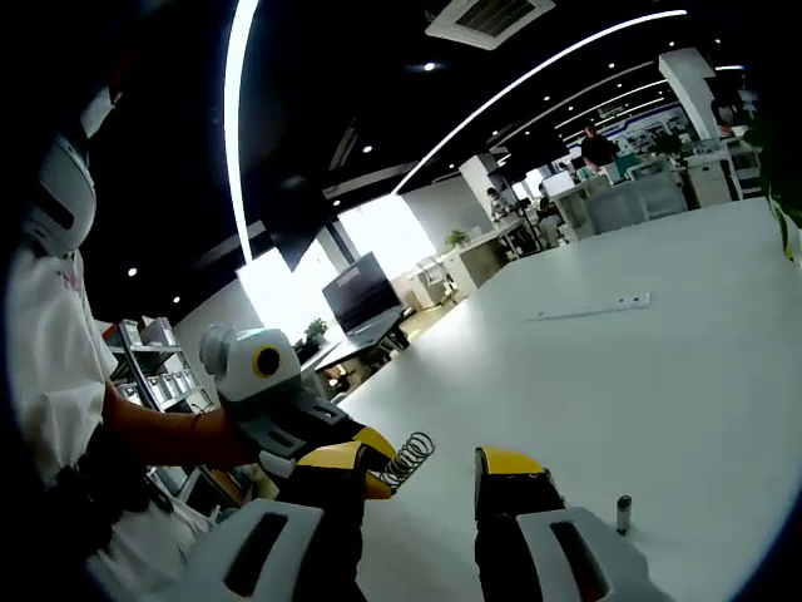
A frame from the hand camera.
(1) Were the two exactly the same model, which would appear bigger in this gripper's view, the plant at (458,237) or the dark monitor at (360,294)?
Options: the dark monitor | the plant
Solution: the dark monitor
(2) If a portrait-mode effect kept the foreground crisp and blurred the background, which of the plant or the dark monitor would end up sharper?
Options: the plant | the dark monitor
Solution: the dark monitor
